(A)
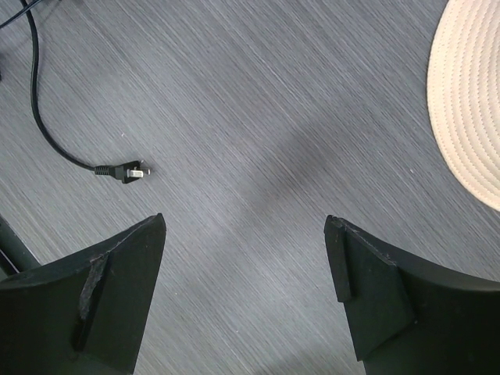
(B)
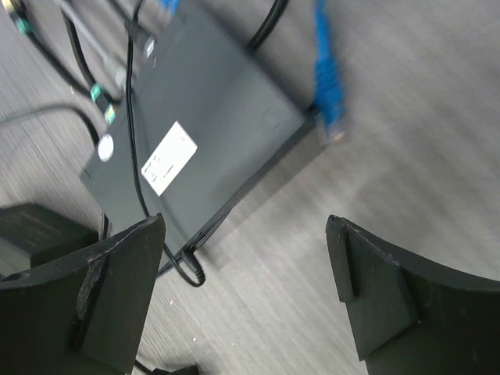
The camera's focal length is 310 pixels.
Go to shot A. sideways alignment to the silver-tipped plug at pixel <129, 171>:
11.9 cm left
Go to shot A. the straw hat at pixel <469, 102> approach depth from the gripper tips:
14.2 cm
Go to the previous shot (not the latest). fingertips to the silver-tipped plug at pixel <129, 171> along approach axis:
12.4 cm
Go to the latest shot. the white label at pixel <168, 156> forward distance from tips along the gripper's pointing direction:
5.6 cm
